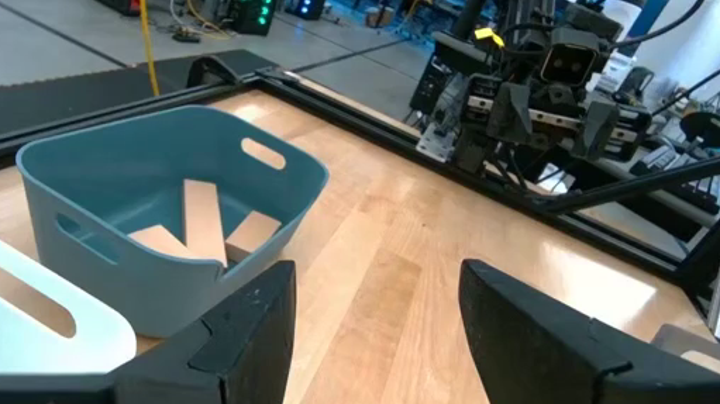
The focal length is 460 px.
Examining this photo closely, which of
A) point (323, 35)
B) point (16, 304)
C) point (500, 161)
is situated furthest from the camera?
point (323, 35)

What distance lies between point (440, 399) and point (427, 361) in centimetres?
3.5

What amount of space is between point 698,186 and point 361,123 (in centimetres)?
64.5

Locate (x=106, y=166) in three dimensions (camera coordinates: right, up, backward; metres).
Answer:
(-0.190, 0.026, -0.329)

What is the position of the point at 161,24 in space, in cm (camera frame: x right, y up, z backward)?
(-171.4, 153.0, -383.1)

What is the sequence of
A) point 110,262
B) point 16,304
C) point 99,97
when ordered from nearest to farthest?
point 110,262 → point 16,304 → point 99,97

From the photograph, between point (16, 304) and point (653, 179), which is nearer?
point (16, 304)

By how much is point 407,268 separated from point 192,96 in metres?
0.368

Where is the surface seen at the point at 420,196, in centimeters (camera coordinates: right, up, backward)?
(8.1, 0.8, -63.0)

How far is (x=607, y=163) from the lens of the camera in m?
0.930

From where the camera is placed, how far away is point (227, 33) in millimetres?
4263

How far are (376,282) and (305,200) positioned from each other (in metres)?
0.100

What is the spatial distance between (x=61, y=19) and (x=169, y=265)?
3.750 m

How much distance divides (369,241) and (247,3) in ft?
14.647

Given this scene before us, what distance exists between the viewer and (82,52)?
282.7 cm

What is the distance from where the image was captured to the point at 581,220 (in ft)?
2.422

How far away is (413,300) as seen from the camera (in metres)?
0.418

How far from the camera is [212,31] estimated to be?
4.137m

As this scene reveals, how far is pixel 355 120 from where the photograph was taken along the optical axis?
75.6 cm

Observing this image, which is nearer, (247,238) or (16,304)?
(16,304)

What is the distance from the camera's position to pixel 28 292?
27.3cm

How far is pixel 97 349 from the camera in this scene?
191 millimetres

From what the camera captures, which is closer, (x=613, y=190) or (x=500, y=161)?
(x=613, y=190)
